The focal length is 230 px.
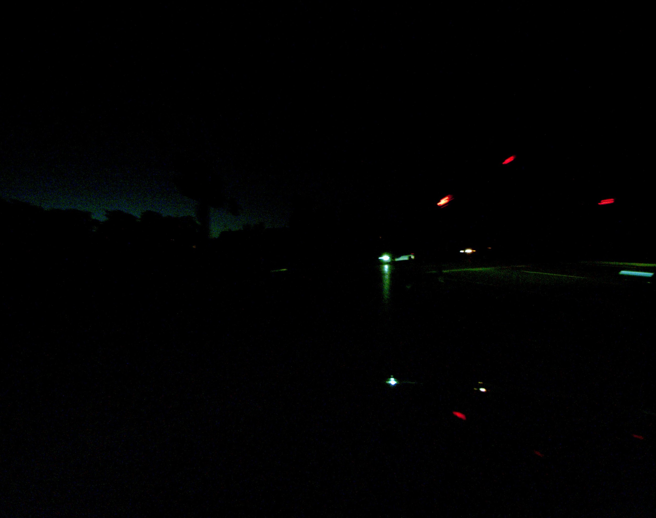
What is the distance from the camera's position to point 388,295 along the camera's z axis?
883cm

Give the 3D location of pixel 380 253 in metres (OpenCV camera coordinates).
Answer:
(8.90, -1.46, 40.44)

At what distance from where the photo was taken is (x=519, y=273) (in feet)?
41.4

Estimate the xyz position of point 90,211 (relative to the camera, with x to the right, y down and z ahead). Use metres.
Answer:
(-42.66, -8.95, 41.25)

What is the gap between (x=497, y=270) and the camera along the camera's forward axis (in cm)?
1436

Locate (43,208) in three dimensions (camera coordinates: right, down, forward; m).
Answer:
(-50.37, -9.40, 40.62)

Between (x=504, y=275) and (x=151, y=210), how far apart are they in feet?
259

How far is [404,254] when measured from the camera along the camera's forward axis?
26.8m

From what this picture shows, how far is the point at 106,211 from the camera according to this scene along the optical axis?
37526mm

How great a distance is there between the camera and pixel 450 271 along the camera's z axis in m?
15.1

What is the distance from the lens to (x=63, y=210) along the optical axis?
40.0m

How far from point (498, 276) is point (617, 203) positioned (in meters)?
8.61

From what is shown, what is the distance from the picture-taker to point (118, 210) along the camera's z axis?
4042 centimetres

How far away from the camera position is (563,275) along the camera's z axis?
10884 millimetres
